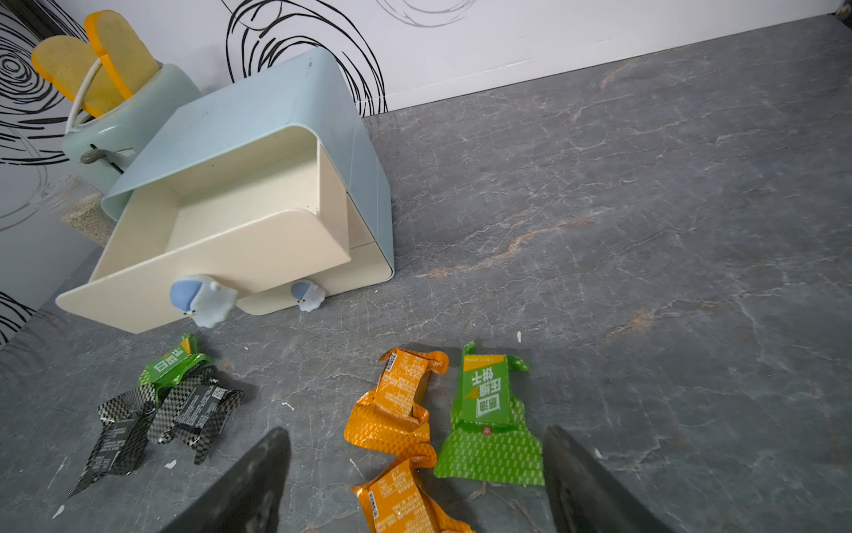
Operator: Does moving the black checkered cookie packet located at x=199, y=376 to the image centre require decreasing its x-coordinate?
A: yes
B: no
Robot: B
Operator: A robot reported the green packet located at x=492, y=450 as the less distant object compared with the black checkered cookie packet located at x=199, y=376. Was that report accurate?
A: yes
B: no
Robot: A
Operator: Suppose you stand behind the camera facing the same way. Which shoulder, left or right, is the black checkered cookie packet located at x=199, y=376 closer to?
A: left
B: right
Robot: A
